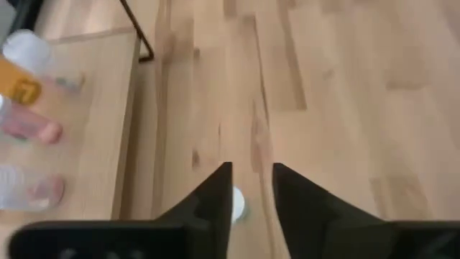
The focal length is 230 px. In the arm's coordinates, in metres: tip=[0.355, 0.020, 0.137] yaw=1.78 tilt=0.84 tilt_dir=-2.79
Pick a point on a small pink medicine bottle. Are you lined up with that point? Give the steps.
Small pink medicine bottle: at (24, 124)
Where the gripper would land if lowered vertically: (264, 213)
Gap right in the picture ≈ -0.204 m
Gap up in the picture ≈ 0.066 m
Picture right, in the arm's axes = (cos(yaw), sin(yaw)) = (cos(1.78), sin(1.78)) = (-0.208, 0.978)
Picture up, in the arm's axes = (-sin(yaw), cos(yaw)) = (-0.978, -0.208)
Move = gap right × picture right + gap up × picture up = -0.204 × (-0.208, 0.978) + 0.066 × (-0.978, -0.208) = (-0.022, -0.213) m
Goal = tip + move = (0.355, 0.020) + (-0.022, -0.213) = (0.333, -0.193) m
Distance to move = √((-0.022)² + (-0.213)²) = 0.214 m
Lined up (within 0.02 m)? 0.214 ≥ 0.02, so no
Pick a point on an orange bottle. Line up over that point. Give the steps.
Orange bottle: at (19, 86)
Where the gripper would land if lowered vertically: (264, 213)
Gap right in the picture ≈ -0.251 m
Gap up in the picture ≈ 0.124 m
Picture right, in the arm's axes = (cos(yaw), sin(yaw)) = (cos(1.78), sin(1.78)) = (-0.208, 0.978)
Picture up, in the arm's axes = (-sin(yaw), cos(yaw)) = (-0.978, -0.208)
Move = gap right × picture right + gap up × picture up = -0.251 × (-0.208, 0.978) + 0.124 × (-0.978, -0.208) = (-0.069, -0.271) m
Goal = tip + move = (0.355, 0.020) + (-0.069, -0.271) = (0.286, -0.251) m
Distance to move = √((-0.069)² + (-0.271)²) = 0.280 m
Lined up before the move (within 0.02 m)? 0.280 ≥ 0.02, so no
